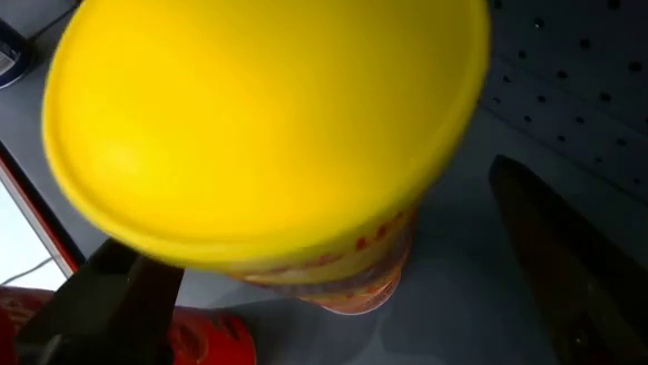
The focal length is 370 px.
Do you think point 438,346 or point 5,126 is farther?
point 5,126

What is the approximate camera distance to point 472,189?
25.7 centimetres

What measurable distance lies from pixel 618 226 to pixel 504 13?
15.1cm

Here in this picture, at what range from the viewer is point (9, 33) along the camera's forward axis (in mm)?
334

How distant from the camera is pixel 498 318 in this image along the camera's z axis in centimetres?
22.4

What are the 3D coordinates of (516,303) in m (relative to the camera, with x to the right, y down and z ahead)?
(0.117, 0.074, 0.226)

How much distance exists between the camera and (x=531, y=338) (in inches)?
8.59

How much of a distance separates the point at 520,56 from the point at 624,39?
53 millimetres

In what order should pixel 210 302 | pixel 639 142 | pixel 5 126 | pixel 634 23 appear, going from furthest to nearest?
pixel 5 126, pixel 210 302, pixel 639 142, pixel 634 23

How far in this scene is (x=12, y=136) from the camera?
328 mm

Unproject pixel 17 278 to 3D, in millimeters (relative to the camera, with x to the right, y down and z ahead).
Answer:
(-237, 74, 281)

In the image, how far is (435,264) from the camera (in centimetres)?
24.1

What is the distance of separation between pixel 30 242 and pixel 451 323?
0.319m

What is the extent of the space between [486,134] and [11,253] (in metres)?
0.378

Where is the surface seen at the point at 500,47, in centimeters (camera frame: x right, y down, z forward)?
(10.7, -8.2, 22.4)

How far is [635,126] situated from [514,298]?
0.117 m

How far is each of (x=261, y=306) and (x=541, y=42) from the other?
231 millimetres

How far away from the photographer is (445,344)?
0.728 feet

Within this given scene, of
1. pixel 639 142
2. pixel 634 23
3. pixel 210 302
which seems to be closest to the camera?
pixel 634 23

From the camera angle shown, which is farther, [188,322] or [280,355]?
[280,355]

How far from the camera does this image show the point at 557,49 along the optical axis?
20.1cm

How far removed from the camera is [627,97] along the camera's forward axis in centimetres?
19.3

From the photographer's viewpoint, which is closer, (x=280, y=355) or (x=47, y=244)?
(x=280, y=355)
